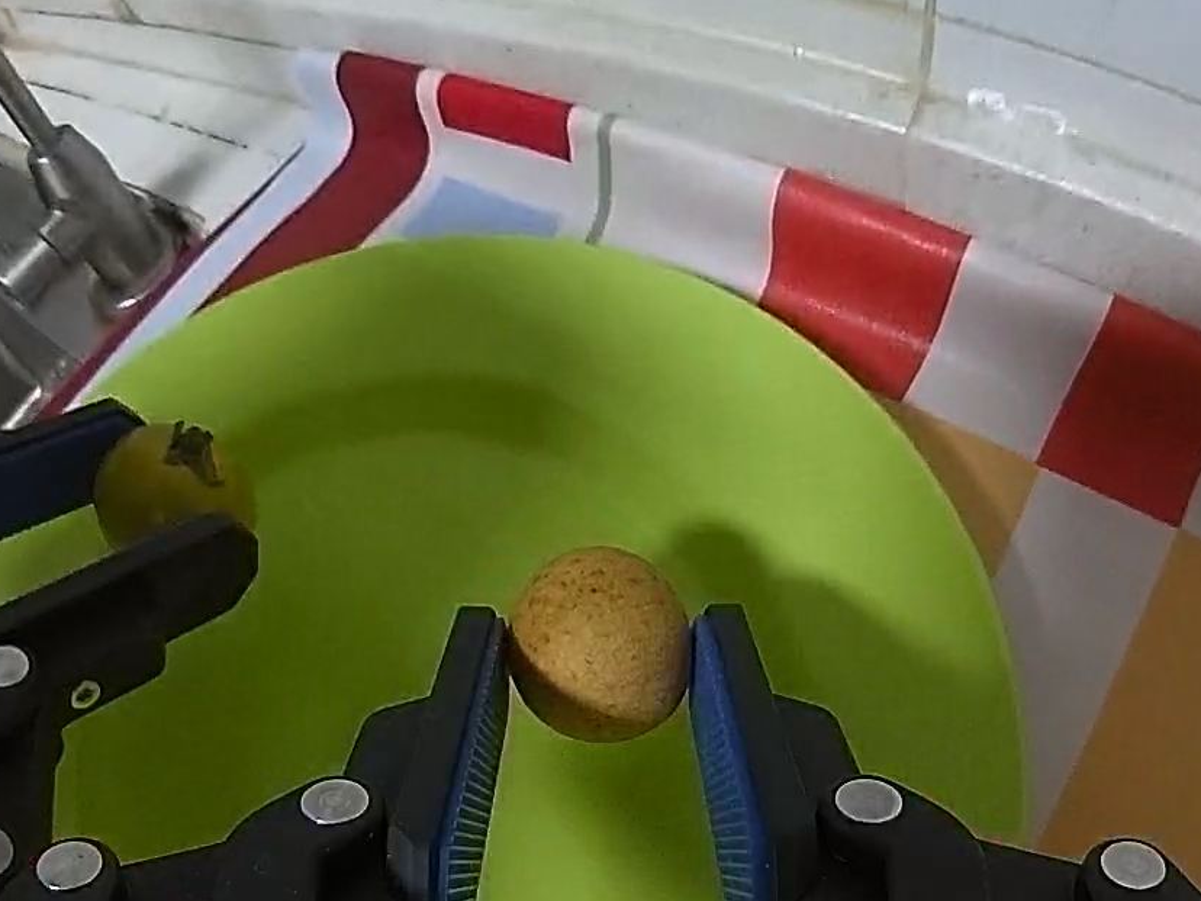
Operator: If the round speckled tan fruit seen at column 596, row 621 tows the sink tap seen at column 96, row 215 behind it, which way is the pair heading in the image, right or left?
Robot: Right.
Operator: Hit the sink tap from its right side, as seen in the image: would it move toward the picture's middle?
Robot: No.
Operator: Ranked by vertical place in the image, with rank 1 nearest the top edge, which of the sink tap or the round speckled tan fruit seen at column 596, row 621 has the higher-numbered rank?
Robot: The round speckled tan fruit.
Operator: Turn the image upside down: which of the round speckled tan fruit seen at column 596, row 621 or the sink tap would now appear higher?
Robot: The round speckled tan fruit.
